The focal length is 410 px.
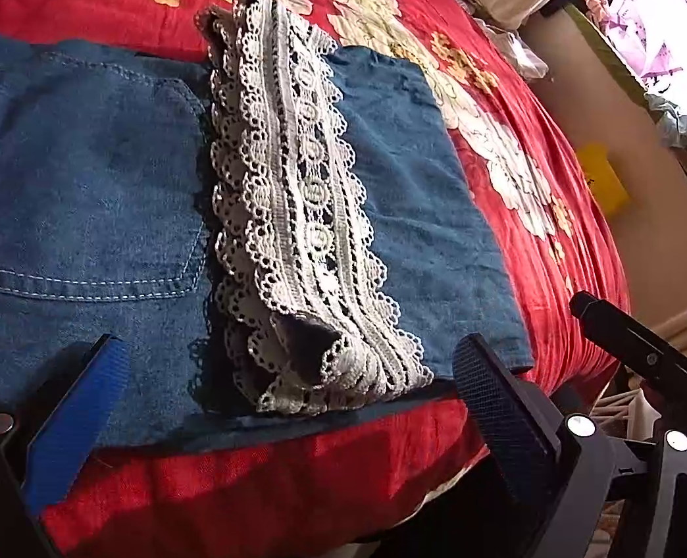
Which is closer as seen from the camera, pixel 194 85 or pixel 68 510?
pixel 68 510

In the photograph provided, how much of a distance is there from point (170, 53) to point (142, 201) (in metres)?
0.115

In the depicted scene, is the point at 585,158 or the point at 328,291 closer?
the point at 328,291

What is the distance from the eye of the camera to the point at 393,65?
0.250 meters

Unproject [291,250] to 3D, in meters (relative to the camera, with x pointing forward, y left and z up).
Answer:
(0.148, 0.019, 0.010)

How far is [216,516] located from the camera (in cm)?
13.3

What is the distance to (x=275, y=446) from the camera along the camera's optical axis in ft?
0.494

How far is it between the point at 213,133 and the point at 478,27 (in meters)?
0.667

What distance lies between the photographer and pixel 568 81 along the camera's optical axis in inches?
58.14

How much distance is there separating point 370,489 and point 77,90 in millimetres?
212

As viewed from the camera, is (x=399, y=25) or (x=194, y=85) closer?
(x=194, y=85)

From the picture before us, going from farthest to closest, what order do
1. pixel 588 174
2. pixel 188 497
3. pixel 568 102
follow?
pixel 568 102, pixel 588 174, pixel 188 497

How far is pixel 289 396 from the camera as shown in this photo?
0.129 meters

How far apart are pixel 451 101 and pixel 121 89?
298 mm

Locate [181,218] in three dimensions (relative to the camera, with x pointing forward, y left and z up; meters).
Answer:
(0.138, 0.059, 0.021)

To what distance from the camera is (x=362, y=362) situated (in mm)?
130

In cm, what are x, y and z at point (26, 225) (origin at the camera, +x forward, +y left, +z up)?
(8.8, 8.9, 1.3)

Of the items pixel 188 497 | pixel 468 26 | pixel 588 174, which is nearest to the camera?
pixel 188 497

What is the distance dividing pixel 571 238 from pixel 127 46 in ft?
1.392

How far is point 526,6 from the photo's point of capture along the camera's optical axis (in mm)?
1345

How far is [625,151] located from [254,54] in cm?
171.7

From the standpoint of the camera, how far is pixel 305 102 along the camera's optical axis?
17.0cm

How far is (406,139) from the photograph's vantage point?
24.0 cm
